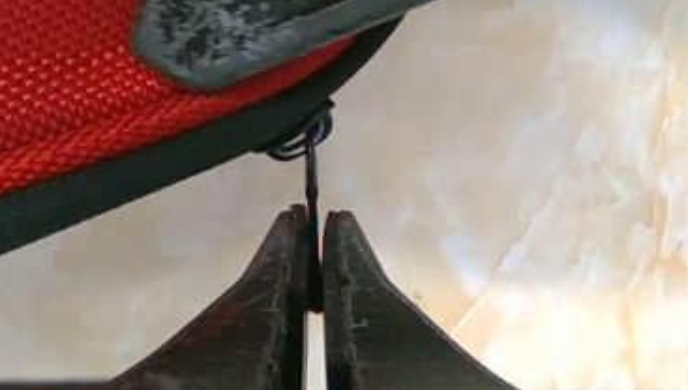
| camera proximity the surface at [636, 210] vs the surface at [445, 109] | the surface at [445, 109] |
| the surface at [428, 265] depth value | 9.7 inches |
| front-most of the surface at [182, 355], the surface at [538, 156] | the surface at [182, 355] |
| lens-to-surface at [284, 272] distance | 4.4 inches |
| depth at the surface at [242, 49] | 4.0 inches |
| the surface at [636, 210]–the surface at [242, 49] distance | 8.4 inches |
